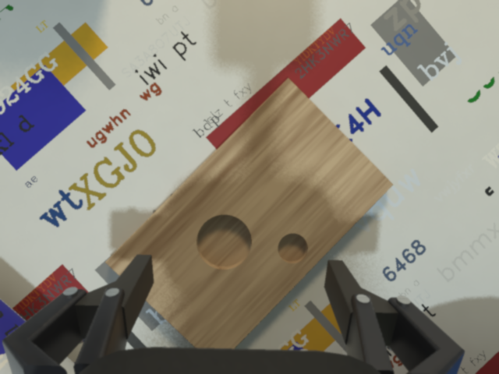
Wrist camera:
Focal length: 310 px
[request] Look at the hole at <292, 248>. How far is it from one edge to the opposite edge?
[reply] 1.7 cm
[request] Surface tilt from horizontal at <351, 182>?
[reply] 0 deg
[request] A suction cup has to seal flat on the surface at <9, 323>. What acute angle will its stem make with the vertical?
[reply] 87 deg
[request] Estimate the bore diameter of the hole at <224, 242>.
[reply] 3.1 cm
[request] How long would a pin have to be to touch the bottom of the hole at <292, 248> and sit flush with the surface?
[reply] 0.5 cm
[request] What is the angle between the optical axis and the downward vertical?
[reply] 3 deg
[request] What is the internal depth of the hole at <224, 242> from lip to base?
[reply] 0.6 cm
